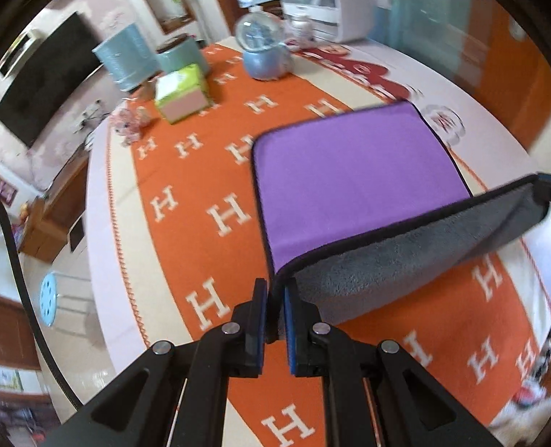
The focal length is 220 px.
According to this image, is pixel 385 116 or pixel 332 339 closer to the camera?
pixel 332 339

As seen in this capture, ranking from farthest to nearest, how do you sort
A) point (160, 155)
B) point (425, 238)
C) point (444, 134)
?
1. point (160, 155)
2. point (444, 134)
3. point (425, 238)

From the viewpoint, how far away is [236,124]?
0.352m

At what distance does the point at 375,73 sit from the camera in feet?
1.175

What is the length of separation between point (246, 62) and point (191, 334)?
0.482m

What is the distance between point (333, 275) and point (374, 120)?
27.3cm

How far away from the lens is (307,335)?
0.248 feet

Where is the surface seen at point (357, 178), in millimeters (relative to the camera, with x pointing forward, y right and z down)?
(260, 102, -56)

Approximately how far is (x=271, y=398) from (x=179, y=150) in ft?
1.312

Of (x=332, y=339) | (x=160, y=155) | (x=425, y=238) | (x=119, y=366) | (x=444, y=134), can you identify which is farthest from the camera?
(x=160, y=155)

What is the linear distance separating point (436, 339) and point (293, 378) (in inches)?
6.41

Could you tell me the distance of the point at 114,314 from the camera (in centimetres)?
25.8

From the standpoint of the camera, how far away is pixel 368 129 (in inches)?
11.32

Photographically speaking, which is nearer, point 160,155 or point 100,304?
point 100,304

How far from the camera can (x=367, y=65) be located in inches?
14.74

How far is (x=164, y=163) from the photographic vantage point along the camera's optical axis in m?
0.354

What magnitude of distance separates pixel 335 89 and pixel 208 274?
378 mm

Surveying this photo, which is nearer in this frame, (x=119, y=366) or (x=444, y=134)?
(x=119, y=366)

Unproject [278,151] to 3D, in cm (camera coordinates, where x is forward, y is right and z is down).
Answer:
(29.9, 0.4, -10.0)

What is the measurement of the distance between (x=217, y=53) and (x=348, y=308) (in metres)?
0.751

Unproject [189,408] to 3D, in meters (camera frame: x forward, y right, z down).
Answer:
(0.040, -0.022, 0.049)

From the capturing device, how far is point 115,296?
0.886 feet

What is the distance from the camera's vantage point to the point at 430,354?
166 mm
